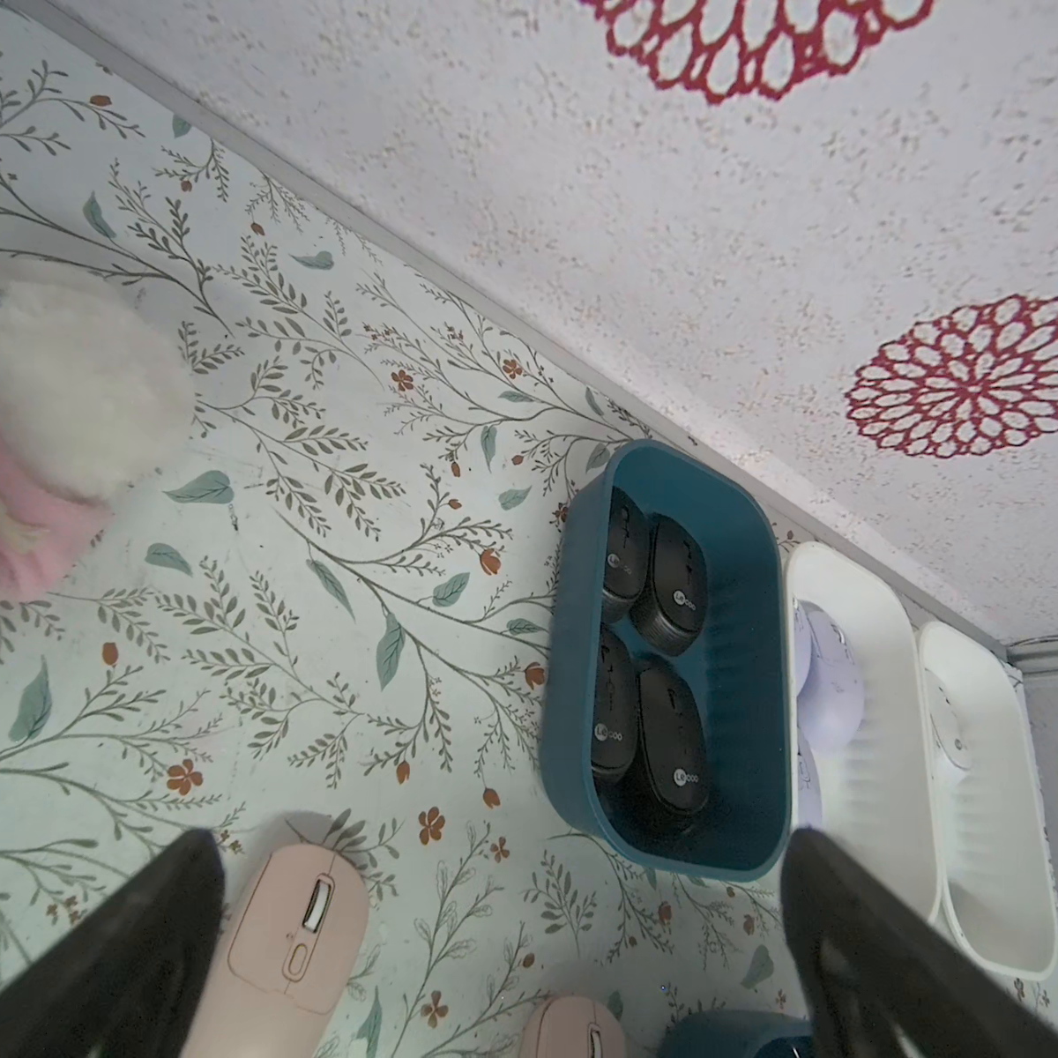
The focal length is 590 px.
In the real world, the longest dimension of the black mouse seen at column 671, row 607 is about 9.0 cm.
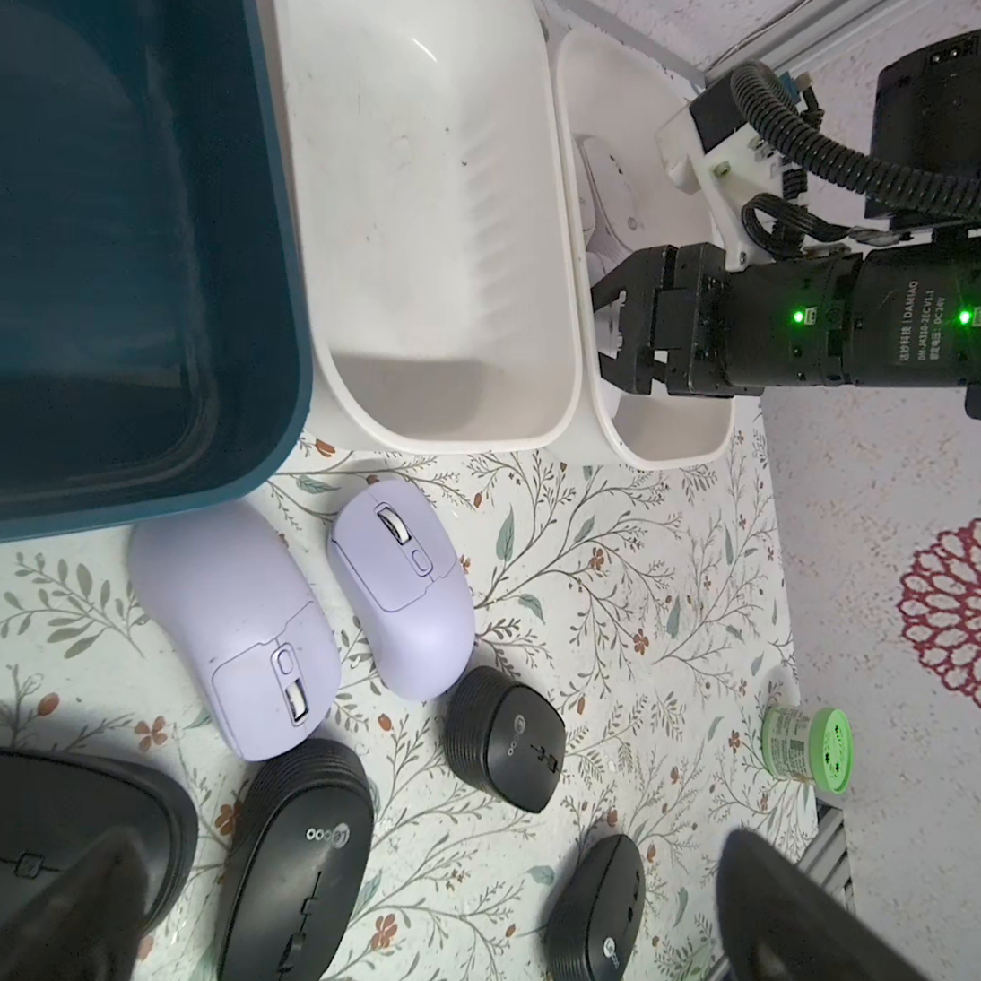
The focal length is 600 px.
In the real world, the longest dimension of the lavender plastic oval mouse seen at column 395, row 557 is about 10.5 cm.
